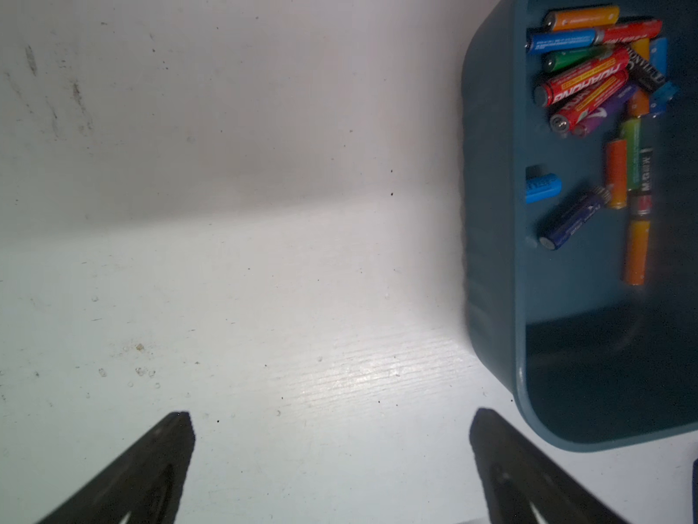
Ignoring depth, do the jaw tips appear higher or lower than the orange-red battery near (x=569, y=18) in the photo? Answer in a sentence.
The jaw tips are lower in the photo.
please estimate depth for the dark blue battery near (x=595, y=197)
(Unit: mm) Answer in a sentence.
The dark blue battery near (x=595, y=197) appears at a camera distance of 193 mm.
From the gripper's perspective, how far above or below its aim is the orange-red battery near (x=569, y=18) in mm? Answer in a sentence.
The gripper's vertical error to the orange-red battery near (x=569, y=18), expressed in its own frame, is 129 mm up.
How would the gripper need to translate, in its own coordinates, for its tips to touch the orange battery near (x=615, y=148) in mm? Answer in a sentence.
The fingertips will meet the orange battery near (x=615, y=148) after a gripper-frame move of 186 mm right, 62 mm up and 141 mm forward.
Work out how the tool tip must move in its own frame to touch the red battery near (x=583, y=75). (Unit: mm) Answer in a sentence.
Along the gripper's own axes, the red battery near (x=583, y=75) is offset from the fingertips by 148 mm right, 101 mm up and 138 mm forward.
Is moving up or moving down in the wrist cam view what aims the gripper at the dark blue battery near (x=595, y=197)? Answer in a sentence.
For pointing at the dark blue battery near (x=595, y=197), the required shift in the wrist image is up.
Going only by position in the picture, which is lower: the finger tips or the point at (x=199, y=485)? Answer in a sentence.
In the picture, the point at (x=199, y=485) appears lower than the finger tips.
